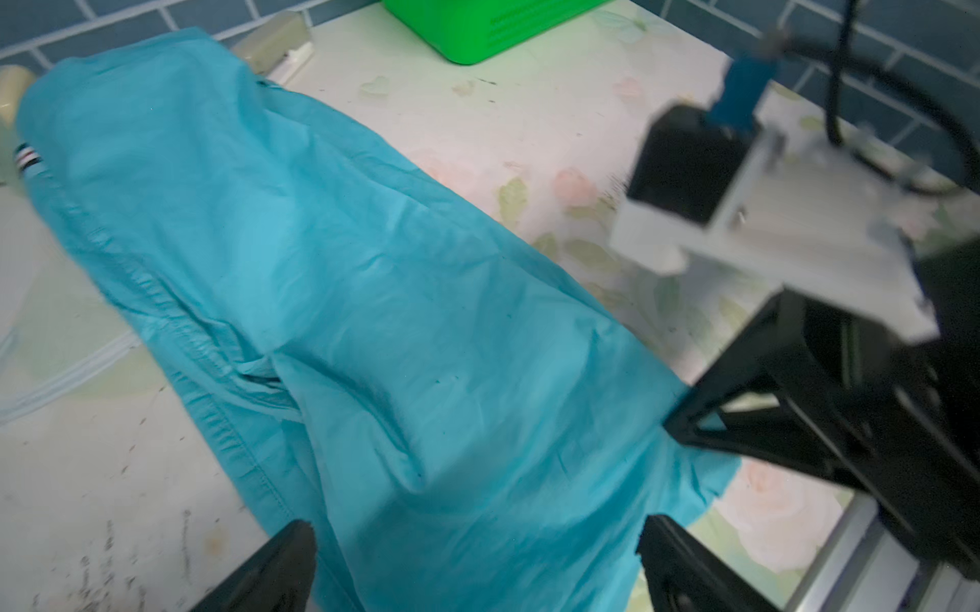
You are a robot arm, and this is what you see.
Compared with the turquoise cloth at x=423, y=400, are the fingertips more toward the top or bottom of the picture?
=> Bottom
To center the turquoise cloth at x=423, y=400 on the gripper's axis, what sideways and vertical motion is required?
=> 3.3 cm left, 4.0 cm down
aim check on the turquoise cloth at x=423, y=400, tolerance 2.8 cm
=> No
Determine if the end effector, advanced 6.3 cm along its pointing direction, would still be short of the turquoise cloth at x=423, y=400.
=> Yes
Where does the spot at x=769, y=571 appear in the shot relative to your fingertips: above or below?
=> Below
